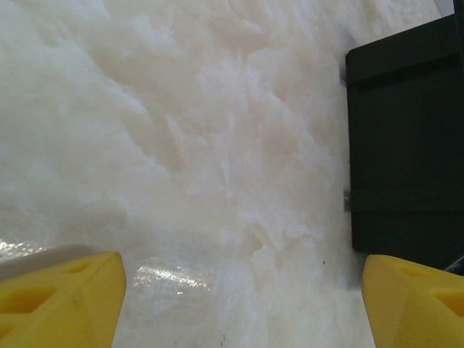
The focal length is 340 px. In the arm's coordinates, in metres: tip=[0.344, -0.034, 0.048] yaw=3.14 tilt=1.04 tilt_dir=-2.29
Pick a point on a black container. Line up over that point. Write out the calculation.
Black container: pixel (421, 162)
Going straight down, the gripper lands at: (166, 262)
Offset right in the image ≈ 0.139 m
Offset up in the image ≈ 0.051 m
Image right, in the arm's axes = (cos(yaw), sin(yaw)) = (cos(3.14), sin(3.14)) = (-1.000, 0.002)
Image up, in the arm's axes = (-sin(yaw), cos(yaw)) = (-0.002, -1.000)
Move = offset right · image right + offset up · image up = 0.139 · (-1.000, 0.002) + 0.051 · (-0.002, -1.000) = (-0.139, -0.051) m
New position = tip + move = (0.344, -0.034) + (-0.139, -0.051) = (0.205, -0.085) m
Distance to move = √((-0.139)² + (-0.051)²) = 0.148 m
Lined up to begin with (within 0.02 m)? 0.148 ≥ 0.02, so no
